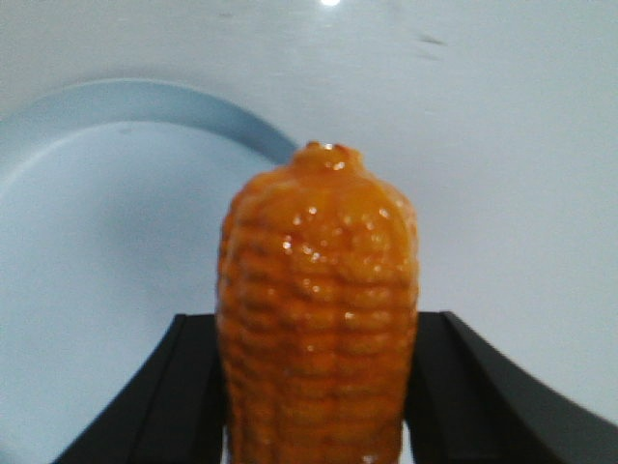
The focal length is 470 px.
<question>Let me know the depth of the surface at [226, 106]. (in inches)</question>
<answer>7.4</answer>
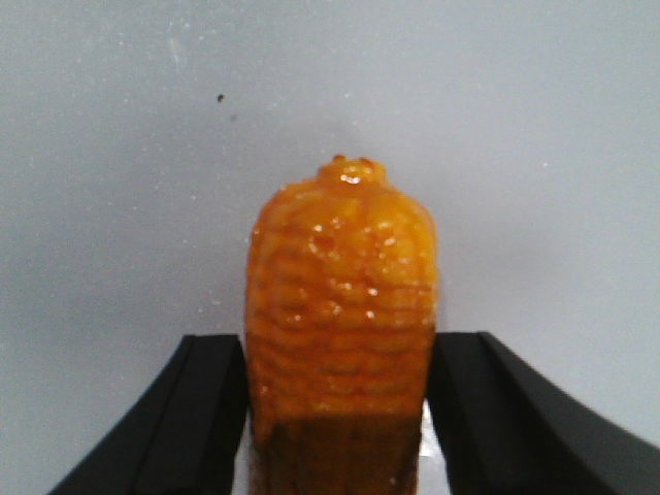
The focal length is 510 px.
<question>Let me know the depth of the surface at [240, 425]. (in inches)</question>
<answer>4.1</answer>
